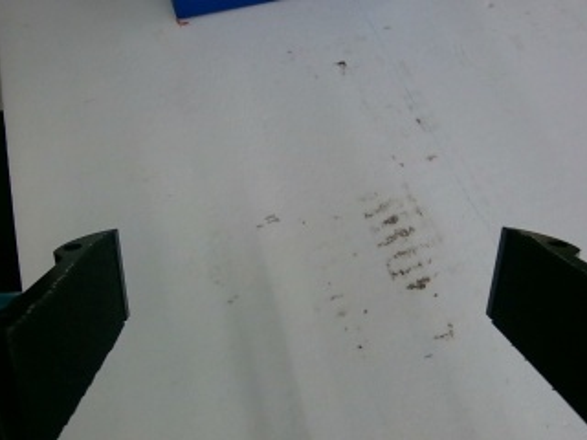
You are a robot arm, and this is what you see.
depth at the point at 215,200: 0.27 m.
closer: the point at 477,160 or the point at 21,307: The point at 21,307.
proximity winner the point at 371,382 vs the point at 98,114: The point at 371,382.
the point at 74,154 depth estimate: 0.27 m.
